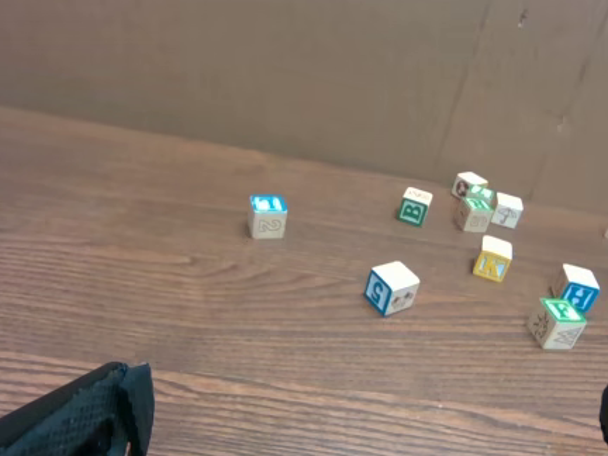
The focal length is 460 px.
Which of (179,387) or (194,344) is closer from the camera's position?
(179,387)

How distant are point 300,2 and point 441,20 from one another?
0.549 feet

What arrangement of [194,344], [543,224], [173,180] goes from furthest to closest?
[543,224], [173,180], [194,344]

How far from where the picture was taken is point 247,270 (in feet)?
1.31

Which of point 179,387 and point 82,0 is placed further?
point 82,0

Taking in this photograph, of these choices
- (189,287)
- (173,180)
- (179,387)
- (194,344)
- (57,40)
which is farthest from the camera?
(57,40)

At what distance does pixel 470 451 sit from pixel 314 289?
175 millimetres

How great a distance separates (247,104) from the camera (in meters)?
0.61

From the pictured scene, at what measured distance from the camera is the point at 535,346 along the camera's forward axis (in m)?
0.36

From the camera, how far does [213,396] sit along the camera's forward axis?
11.40 inches

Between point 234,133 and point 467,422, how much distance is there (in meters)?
0.47

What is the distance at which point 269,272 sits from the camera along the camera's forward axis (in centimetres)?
40.3

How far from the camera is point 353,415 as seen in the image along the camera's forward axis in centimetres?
28.8

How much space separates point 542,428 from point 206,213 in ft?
1.14

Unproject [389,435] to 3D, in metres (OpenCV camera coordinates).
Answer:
(0.053, 0.128, 0.277)

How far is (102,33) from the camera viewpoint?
59.2cm

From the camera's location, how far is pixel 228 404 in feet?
0.94

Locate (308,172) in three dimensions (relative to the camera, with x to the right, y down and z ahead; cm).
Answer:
(0.8, -7.1, 59.1)

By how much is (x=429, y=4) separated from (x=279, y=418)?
475 mm

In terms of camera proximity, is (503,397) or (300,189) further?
(300,189)

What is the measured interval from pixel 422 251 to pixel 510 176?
0.801ft

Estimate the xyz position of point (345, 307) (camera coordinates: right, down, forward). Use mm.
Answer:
(35, 65, 375)

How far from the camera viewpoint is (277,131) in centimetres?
62.6
